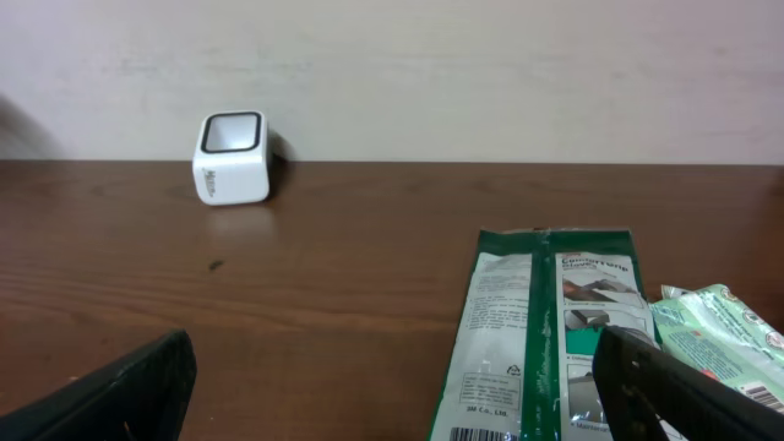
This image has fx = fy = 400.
gripper advance to level with the package seen at (719, 338) (centimeters) = 15.0
the package seen at (719, 338) left or right of hand = right
